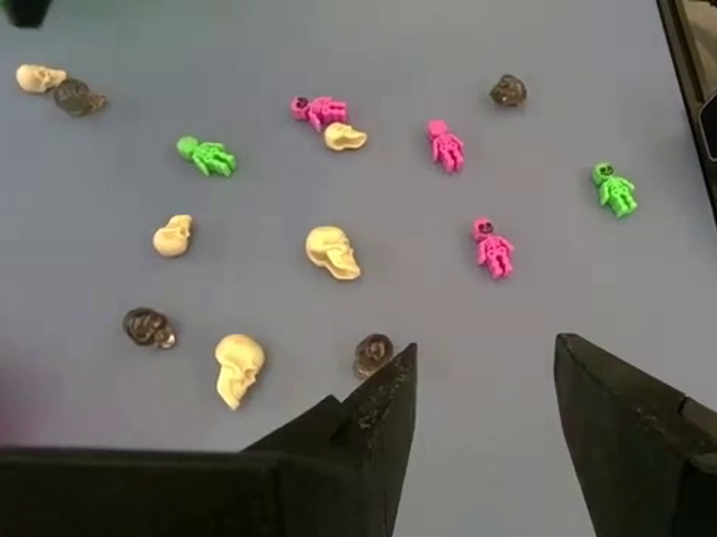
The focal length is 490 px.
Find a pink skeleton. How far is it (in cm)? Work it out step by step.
Location: (493, 246)
Edges: (472, 228), (511, 272)
Size in pixels = sqrt((511 - 472)^2 + (272 - 228)^2) = 59 px
True size: about 3.2 cm
Distance = focal length * true size / size in pixels = 490 * 3.2 / 59 = 26.6 cm
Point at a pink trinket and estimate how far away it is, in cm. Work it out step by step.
Location: (321, 111)
Edges: (293, 114), (347, 114)
Size in pixels = 347 - 293 = 54 px
True size: about 3.4 cm
Distance = focal length * true size / size in pixels = 490 * 3.4 / 54 = 30.9 cm
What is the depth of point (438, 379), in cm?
24.4
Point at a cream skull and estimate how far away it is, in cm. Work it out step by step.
Location: (330, 255)
Edges: (322, 227), (339, 279)
Size in pixels = sqrt((339 - 322)^2 + (279 - 227)^2) = 55 px
True size: about 2.9 cm
Distance = focal length * true size / size in pixels = 490 * 2.9 / 55 = 25.8 cm
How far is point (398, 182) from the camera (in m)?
0.290
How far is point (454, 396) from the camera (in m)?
0.242
